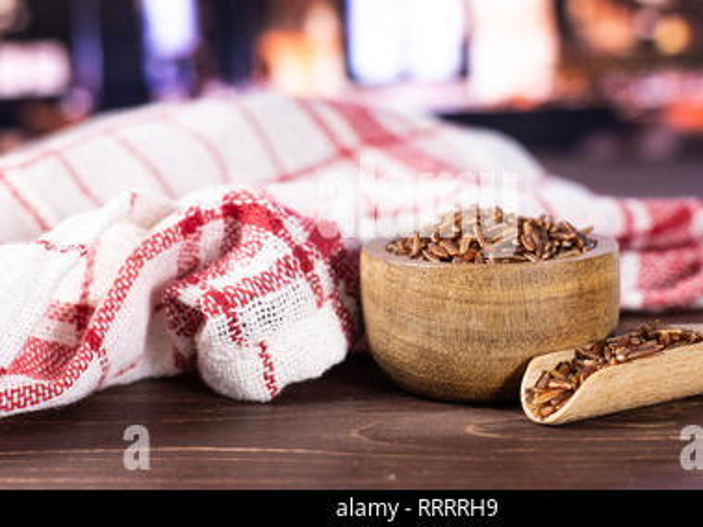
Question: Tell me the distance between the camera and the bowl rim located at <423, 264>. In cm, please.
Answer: 48.6 cm

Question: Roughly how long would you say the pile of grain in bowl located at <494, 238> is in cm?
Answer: 7.5 cm

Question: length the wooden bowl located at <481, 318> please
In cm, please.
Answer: 9.0 cm

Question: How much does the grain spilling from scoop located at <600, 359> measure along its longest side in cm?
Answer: 6.3 cm

